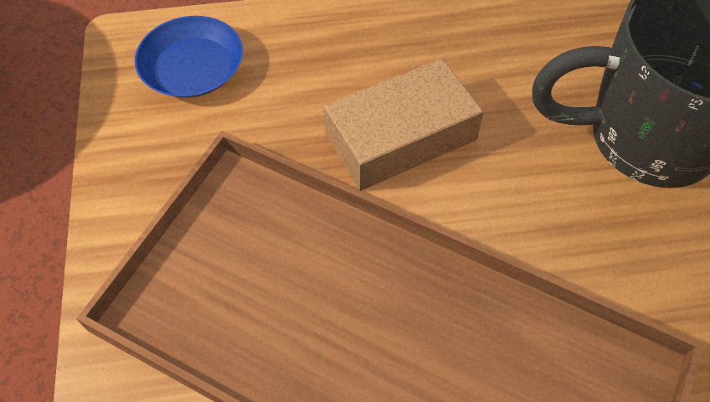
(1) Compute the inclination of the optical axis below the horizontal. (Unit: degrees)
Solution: 59
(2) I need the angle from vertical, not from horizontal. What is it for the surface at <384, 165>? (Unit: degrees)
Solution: 0
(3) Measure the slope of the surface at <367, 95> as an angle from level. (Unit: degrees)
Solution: 0
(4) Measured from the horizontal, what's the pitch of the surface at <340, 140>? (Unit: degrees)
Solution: 89
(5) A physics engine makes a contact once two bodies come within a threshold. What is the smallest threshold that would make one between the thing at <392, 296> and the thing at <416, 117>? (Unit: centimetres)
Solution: 0.9
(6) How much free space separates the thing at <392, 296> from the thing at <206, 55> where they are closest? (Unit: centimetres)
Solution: 3.1
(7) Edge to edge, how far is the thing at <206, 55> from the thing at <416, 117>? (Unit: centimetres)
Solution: 6.4
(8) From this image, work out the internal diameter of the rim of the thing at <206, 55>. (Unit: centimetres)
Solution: 6.2
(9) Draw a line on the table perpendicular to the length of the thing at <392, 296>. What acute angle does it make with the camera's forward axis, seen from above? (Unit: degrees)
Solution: 28
